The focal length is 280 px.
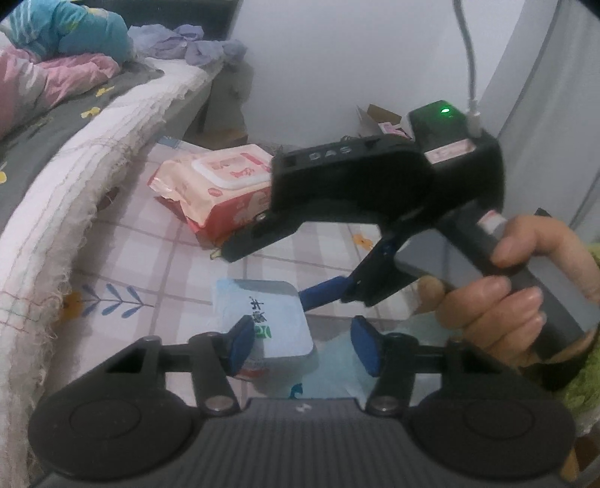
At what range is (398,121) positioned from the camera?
5.565 ft

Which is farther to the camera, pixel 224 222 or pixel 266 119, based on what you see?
pixel 266 119

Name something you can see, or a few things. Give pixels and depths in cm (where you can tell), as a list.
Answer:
- plaid sheet (168,244): 27.1 cm
- pale blue tissue pack (270,319)
- open cardboard box (379,116): 165.5 cm
- white cable (468,56)

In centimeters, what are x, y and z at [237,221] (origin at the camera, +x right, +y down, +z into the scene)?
(-7.5, -3.9, 30.7)

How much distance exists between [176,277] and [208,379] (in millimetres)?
201

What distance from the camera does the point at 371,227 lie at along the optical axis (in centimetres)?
43.7

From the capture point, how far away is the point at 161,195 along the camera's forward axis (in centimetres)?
29.4

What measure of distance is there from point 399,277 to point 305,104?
66.75 inches

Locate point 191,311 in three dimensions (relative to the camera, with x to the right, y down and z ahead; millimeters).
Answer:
(-99, 49, 229)

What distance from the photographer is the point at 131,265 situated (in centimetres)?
23.2

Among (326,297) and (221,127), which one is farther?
(221,127)

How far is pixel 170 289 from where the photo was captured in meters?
0.236

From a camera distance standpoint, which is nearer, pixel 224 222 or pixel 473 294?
pixel 473 294

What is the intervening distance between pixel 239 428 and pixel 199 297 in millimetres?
209

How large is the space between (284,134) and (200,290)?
5.505 ft

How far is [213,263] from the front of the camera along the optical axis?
277 mm

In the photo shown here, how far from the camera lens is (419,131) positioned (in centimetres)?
15.9

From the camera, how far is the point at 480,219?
13.3cm
